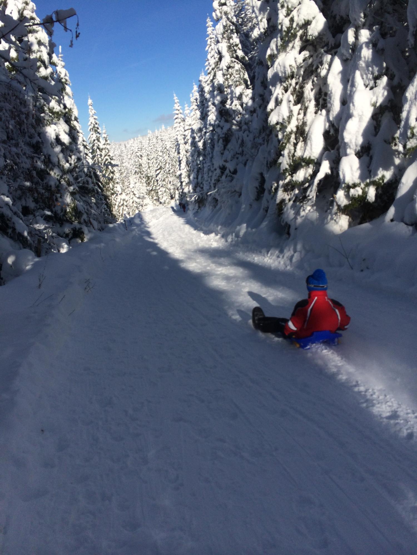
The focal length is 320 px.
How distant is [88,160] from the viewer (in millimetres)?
22172

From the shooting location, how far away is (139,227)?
30.3 meters

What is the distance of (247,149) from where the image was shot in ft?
57.8

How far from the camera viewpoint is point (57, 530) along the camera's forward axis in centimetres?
226

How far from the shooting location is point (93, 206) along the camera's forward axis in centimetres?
1859

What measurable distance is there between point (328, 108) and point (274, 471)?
971 centimetres

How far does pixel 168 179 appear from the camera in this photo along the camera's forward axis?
72250mm

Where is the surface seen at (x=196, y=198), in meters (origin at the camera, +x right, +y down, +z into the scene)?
(-1.10, -7.25, 29.23)

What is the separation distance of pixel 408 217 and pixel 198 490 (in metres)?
6.63

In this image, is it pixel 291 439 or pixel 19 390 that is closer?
pixel 291 439

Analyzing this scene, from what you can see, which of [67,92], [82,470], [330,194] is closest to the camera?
[82,470]

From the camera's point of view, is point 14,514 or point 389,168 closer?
point 14,514

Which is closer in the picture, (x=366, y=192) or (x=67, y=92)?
(x=366, y=192)

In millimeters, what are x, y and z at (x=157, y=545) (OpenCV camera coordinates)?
(-343, 1794, 2139)

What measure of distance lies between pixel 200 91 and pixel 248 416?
3730cm

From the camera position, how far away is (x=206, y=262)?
11.6m

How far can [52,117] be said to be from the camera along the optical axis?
47.1 ft

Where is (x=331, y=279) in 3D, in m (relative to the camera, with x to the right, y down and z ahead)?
(2.90, 0.05, 7.53)

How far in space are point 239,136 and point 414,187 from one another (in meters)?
15.1

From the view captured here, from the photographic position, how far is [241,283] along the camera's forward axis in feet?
26.8

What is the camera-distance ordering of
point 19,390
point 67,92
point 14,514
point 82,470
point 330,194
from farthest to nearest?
point 67,92 > point 330,194 > point 19,390 > point 82,470 > point 14,514

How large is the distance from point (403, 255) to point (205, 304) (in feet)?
13.4

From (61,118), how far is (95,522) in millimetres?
17439
